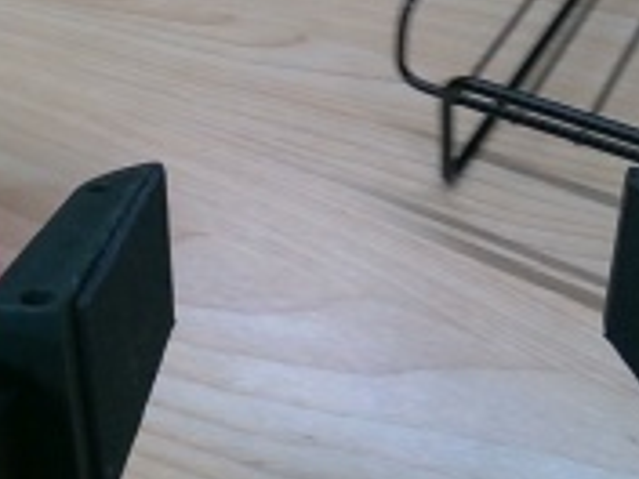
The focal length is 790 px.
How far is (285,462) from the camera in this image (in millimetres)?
194

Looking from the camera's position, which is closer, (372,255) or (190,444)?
(190,444)

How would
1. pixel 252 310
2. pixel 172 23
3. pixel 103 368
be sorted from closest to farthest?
1. pixel 103 368
2. pixel 252 310
3. pixel 172 23

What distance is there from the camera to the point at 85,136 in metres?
0.272

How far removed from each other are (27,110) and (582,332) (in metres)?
0.203

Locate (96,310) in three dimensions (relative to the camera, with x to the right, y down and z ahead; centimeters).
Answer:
(-2.1, 0.7, 7.6)

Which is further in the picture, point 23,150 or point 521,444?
point 23,150

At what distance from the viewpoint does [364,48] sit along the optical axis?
286 millimetres

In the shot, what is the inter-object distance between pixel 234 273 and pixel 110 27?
0.452ft

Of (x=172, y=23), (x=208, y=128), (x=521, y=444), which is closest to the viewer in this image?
(x=521, y=444)

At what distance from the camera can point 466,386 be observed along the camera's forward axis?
201 mm

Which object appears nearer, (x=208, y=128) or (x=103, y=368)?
(x=103, y=368)

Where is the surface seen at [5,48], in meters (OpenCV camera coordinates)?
(-0.124, -0.076, 0.309)

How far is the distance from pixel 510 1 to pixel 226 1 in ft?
0.366

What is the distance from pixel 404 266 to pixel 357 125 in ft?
0.197

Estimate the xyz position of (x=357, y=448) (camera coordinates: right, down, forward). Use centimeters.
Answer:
(0.9, 5.1, 19.5)

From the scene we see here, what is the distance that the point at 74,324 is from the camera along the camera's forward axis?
7.3 centimetres

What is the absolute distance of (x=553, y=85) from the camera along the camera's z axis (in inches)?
10.44

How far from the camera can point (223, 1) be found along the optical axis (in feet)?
1.030

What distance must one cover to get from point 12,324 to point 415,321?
0.154m

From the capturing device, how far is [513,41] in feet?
0.923

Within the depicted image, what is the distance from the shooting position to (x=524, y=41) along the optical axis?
28.1 centimetres

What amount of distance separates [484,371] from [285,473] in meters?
0.056
